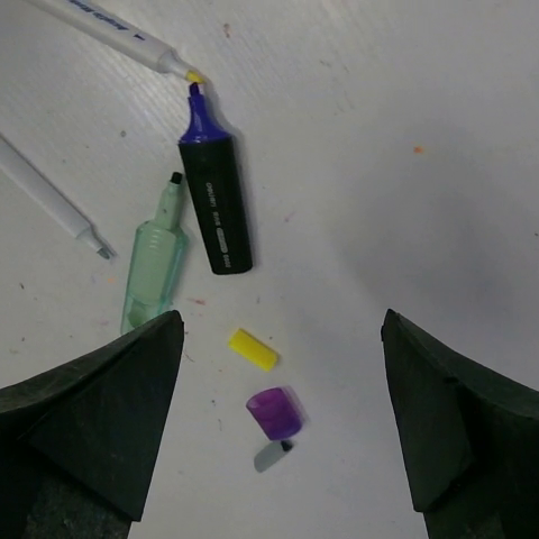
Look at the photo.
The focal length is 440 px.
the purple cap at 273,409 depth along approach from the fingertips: 2.8 cm
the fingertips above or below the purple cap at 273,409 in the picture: above
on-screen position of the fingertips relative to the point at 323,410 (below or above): above
